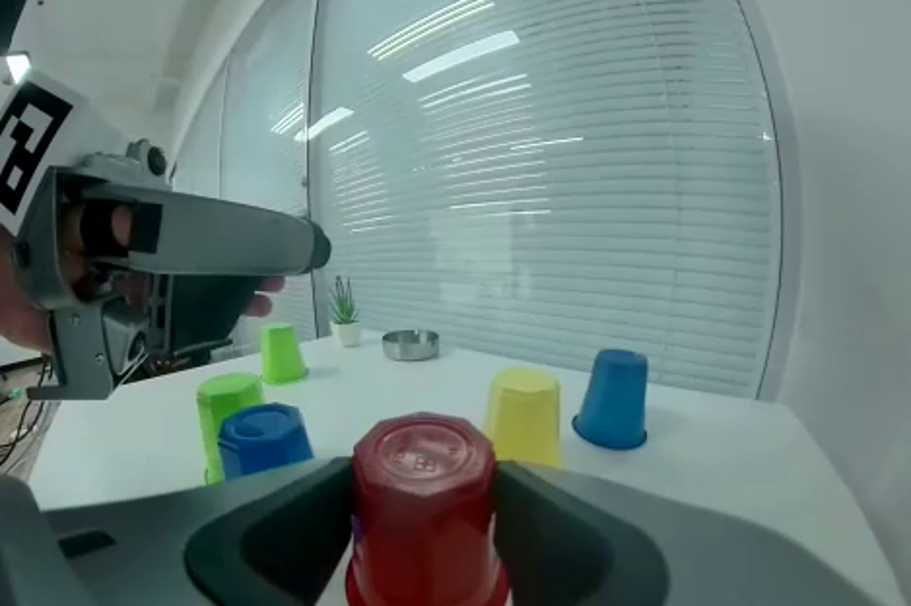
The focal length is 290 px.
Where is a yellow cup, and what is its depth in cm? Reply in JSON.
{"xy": [525, 416], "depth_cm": 17.9}
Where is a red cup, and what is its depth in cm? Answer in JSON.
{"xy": [424, 529], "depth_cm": 7.3}
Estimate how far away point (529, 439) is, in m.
0.18
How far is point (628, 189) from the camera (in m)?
0.36
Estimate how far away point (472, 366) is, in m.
0.44
